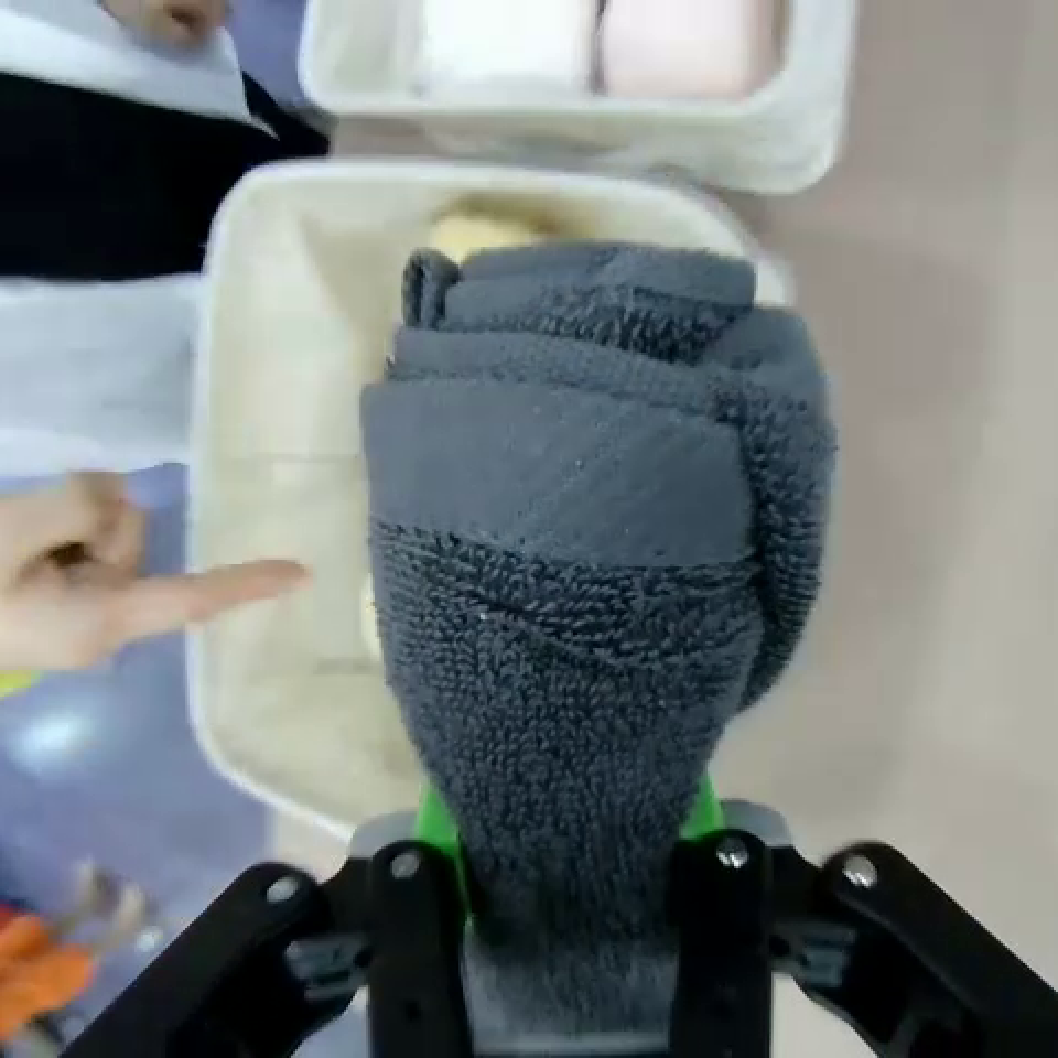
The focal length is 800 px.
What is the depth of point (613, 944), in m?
0.12
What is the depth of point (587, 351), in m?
0.10
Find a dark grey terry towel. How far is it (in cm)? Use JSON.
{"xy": [600, 435], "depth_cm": 10.0}
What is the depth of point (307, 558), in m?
0.41
